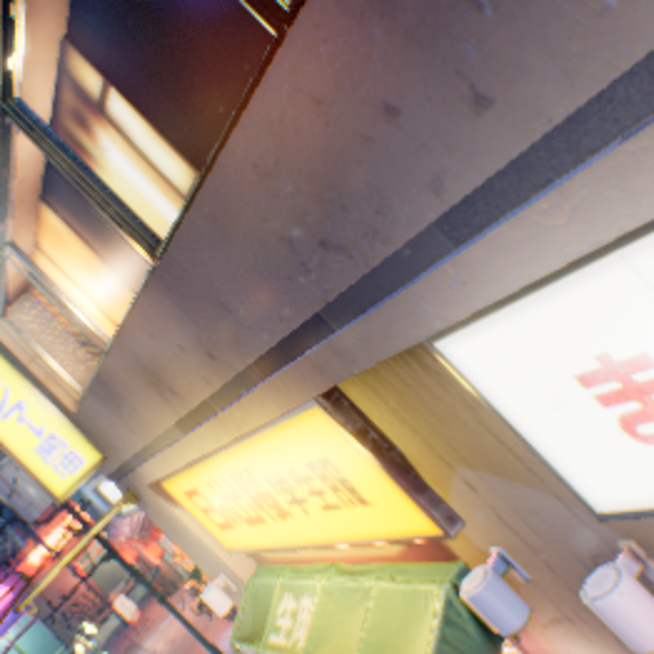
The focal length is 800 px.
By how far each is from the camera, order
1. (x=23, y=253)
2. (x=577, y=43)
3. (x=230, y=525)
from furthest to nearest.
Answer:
(x=230, y=525) → (x=23, y=253) → (x=577, y=43)

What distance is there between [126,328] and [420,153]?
167 inches

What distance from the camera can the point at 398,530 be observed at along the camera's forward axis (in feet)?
20.5

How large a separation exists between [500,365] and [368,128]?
54.8 inches

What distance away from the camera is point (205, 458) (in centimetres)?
833

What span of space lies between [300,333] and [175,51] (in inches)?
73.4

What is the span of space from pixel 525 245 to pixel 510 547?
3127 mm

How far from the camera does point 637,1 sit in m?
2.24

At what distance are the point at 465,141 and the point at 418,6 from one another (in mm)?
510

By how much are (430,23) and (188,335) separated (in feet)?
12.1

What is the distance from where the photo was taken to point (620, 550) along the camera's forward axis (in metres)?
4.74

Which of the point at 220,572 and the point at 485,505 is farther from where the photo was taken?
the point at 220,572

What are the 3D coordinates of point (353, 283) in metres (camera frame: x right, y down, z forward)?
(0.12, -0.22, 4.05)

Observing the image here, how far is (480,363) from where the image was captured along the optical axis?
4037mm

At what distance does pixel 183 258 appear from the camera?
509cm

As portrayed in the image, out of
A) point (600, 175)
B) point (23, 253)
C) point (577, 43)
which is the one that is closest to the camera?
point (577, 43)

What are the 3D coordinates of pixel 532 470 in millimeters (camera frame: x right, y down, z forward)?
(1173, 838, 4741)

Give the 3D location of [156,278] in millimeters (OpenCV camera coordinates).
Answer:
(-1232, -341, 5596)

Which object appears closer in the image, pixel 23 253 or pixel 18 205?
pixel 18 205

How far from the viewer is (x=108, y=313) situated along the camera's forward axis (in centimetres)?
877

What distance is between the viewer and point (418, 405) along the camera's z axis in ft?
16.6

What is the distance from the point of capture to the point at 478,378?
4137 millimetres

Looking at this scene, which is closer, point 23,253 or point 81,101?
point 81,101
